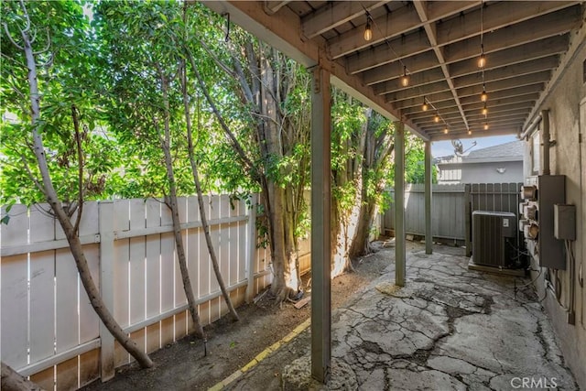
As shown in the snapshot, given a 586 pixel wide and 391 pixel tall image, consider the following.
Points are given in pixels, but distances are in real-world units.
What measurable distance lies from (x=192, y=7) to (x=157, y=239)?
2.66 m

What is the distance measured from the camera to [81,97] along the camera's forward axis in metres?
1.93

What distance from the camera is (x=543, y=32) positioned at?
2.08 metres

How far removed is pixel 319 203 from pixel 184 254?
5.82ft

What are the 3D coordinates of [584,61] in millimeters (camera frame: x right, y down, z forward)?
(2141, -981, 1925)

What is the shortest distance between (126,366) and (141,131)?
7.69 feet

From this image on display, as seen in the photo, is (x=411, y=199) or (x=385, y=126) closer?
(x=385, y=126)

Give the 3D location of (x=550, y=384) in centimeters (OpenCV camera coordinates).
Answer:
(209, 153, 213)

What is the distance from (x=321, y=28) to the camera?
6.45 ft

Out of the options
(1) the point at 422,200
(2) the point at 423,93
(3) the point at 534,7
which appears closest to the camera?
(3) the point at 534,7

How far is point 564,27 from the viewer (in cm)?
203

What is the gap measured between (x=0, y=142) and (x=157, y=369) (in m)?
2.33

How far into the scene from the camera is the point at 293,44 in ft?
6.50

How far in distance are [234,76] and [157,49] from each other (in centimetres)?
142

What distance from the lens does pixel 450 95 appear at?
345 cm

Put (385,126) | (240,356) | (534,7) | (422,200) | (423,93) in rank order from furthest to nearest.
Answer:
(422,200), (385,126), (423,93), (240,356), (534,7)

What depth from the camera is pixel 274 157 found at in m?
3.55

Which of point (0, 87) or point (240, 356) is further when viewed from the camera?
point (240, 356)

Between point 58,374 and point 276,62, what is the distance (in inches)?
166

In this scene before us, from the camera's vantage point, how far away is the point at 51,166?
230 centimetres

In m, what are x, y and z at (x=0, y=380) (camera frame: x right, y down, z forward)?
(-1.30, 0.82, 1.16)

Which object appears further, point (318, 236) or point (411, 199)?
point (411, 199)

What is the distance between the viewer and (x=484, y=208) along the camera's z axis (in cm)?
579
